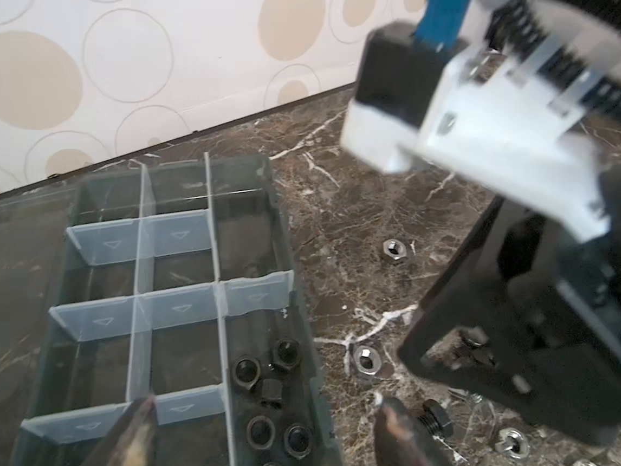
lateral correction for the black nut at (246,369) - Left: 16 mm.
finger-to-silver nut at (394,249) gap - 305 mm.
forward gap from the gripper tips along the tool axis to the black nut at (246,369) - 143 mm.
